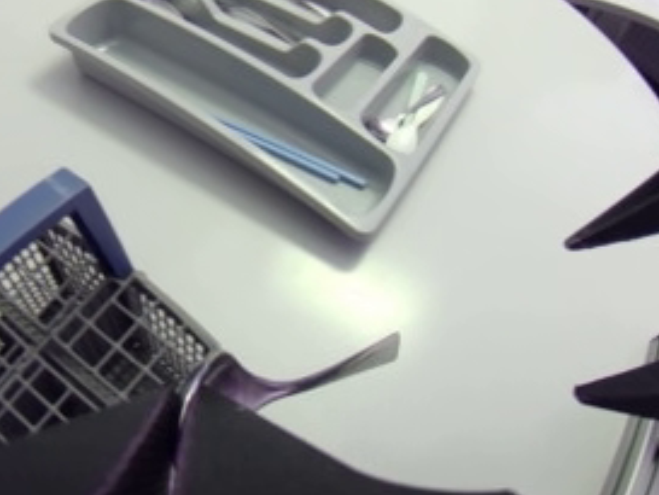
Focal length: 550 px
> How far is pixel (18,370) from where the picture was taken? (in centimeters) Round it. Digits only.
23
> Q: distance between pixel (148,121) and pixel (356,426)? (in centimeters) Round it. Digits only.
32
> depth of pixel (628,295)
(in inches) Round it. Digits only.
19
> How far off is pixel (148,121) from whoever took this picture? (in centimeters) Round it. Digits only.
48
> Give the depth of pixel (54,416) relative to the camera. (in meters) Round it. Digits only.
0.23
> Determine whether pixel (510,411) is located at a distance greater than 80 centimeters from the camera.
No
